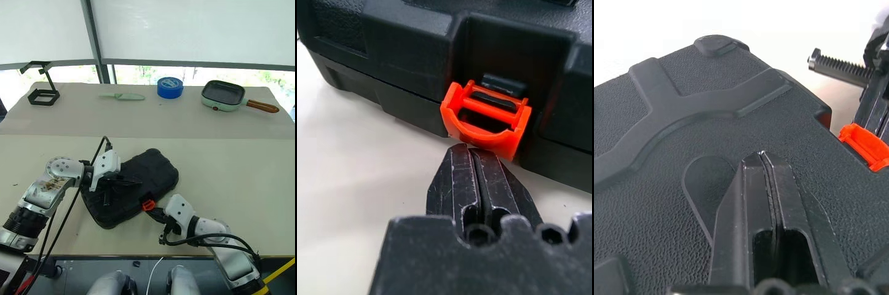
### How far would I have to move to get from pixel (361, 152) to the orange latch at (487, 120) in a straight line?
Approx. 6.6 centimeters.

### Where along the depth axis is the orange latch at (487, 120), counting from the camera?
Approx. 8.5 centimeters.

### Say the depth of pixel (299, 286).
Approx. 8.5 centimeters.

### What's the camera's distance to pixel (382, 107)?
Approx. 13.0 centimeters.

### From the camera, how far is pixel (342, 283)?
Approx. 8.5 centimeters.

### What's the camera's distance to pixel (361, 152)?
Approx. 12.0 centimeters.

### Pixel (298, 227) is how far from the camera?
Approx. 9.8 centimeters.

